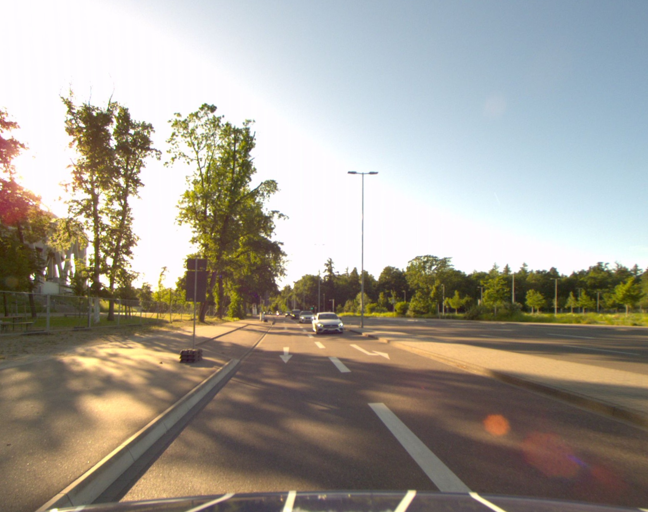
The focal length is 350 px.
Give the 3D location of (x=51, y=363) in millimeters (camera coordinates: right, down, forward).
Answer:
(-7771, 2992, 9026)

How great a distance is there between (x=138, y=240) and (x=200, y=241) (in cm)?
724

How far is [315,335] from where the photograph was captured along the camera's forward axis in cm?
2260

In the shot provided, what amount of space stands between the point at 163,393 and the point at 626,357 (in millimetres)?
13391

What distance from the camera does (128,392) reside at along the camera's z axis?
6.13 metres

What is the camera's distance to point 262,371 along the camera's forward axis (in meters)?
9.47

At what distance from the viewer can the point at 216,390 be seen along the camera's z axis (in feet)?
23.7

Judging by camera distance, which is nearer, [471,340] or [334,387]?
[334,387]

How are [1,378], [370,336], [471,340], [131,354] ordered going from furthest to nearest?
1. [370,336]
2. [471,340]
3. [131,354]
4. [1,378]

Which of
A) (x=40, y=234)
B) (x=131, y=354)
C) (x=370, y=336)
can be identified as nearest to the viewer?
(x=131, y=354)

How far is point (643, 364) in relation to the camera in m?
10.0

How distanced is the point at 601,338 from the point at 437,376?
47.7 feet

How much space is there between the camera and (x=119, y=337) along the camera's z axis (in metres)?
16.8

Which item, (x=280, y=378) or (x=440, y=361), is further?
(x=440, y=361)

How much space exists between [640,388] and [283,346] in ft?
41.0

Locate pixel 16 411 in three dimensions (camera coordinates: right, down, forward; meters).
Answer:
(-4.68, 2.32, 4.66)

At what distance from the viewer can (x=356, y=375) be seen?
8660 millimetres

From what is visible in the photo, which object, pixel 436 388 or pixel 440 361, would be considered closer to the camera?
pixel 436 388

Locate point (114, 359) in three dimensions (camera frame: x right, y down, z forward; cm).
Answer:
(-650, 315, 999)

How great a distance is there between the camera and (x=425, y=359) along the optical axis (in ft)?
36.5

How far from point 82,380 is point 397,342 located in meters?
12.4

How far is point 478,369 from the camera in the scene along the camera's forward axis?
8.61 meters

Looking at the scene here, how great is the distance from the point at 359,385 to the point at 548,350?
923 cm
